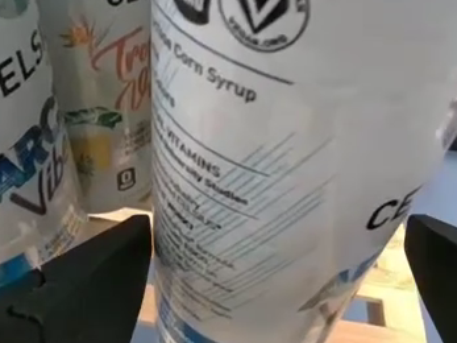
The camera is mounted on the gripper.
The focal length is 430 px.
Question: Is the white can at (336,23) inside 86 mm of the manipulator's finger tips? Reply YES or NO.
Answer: YES

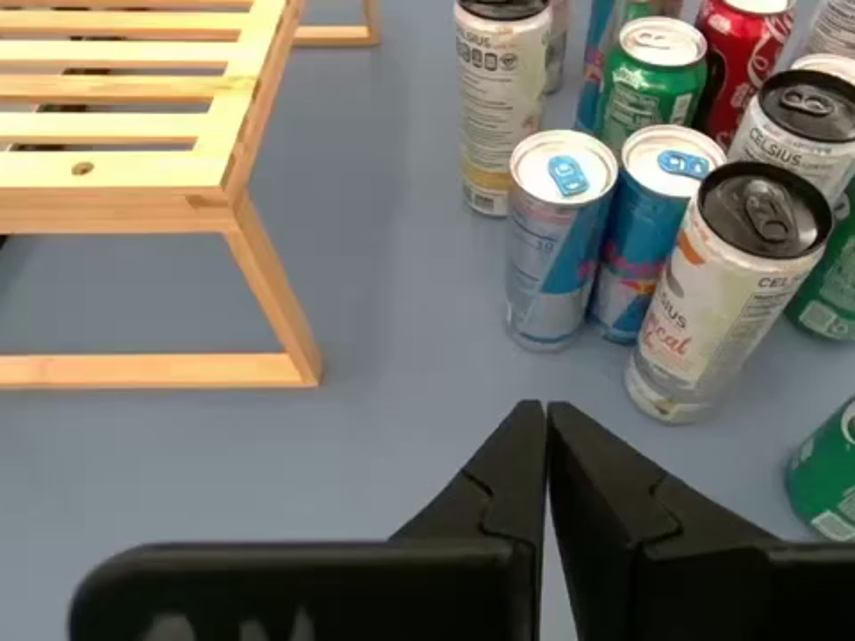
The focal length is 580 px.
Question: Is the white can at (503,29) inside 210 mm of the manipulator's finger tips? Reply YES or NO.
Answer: NO

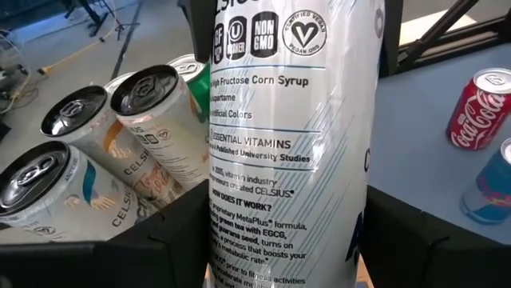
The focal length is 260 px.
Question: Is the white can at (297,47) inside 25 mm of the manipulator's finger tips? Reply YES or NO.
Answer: NO

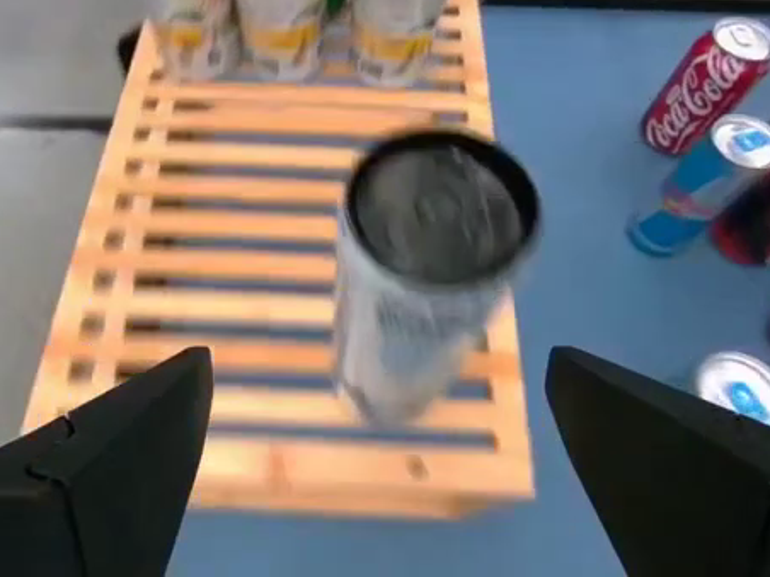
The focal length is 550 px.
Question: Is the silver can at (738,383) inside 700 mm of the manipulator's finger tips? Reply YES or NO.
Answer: YES

